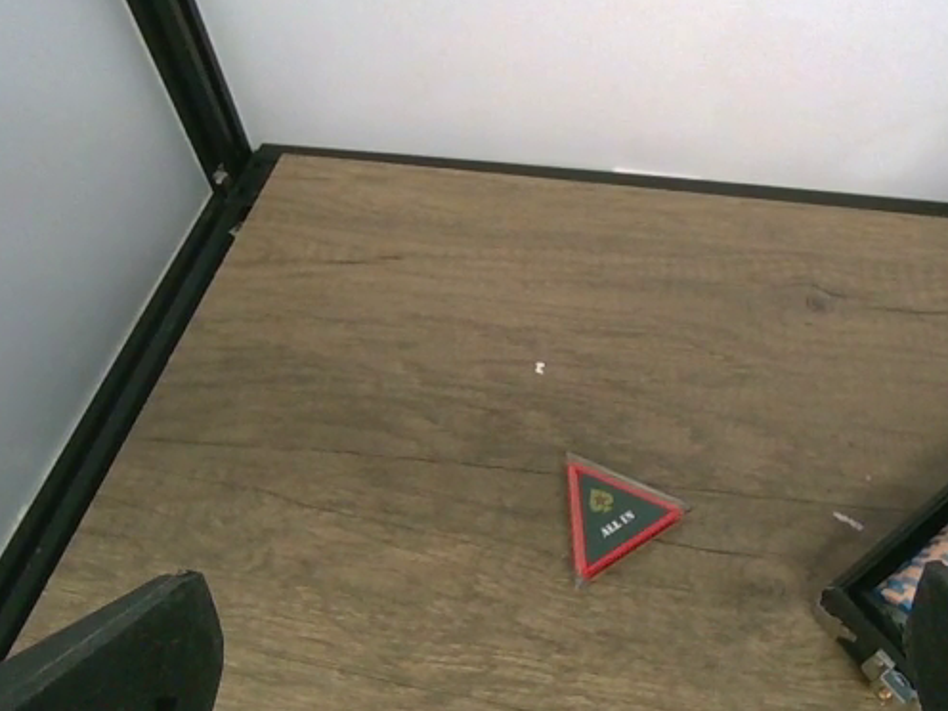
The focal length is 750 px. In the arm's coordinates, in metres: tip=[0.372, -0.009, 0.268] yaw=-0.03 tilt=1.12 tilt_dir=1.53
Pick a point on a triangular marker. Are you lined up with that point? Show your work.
Triangular marker: at (618, 513)
Where the gripper would land if lowered vertically: below the image
Error right in the image ≈ 0.033 m
Error up in the image ≈ 0.138 m
Image right, in the arm's axes = (cos(yaw), sin(yaw)) = (cos(-0.03), sin(-0.03)) = (1.000, -0.030)
Image up, in the arm's axes = (-sin(yaw), cos(yaw)) = (0.030, 1.000)
Move = error right × image right + error up × image up = 0.033 × (1.000, -0.030) + 0.138 × (0.030, 1.000) = (0.037, 0.137) m
Goal = tip + move = (0.372, -0.009) + (0.037, 0.137) = (0.409, 0.128) m
Distance to move = √(0.037² + 0.137²) = 0.142 m
Lined up (within 0.02 m)? 0.142 ≥ 0.02, so no
